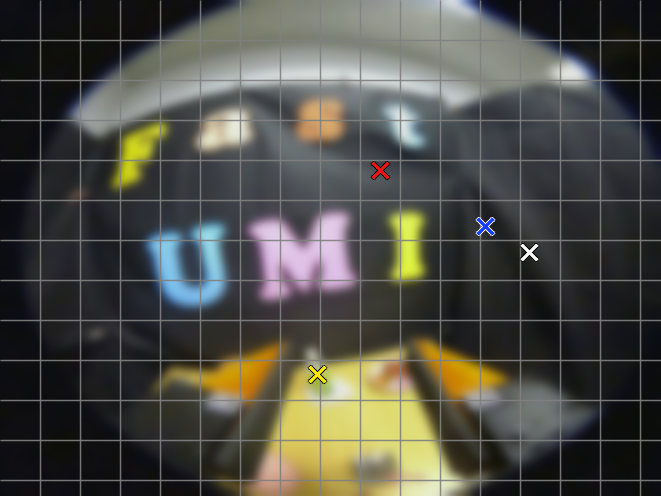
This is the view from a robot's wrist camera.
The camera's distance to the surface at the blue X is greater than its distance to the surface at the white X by one hundred ninety-three millimetres.
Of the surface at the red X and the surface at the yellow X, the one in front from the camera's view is the surface at the yellow X.
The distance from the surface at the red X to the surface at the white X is six hundred ninety-two millimetres.
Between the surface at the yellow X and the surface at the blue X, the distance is eight hundred ninety-seven millimetres.
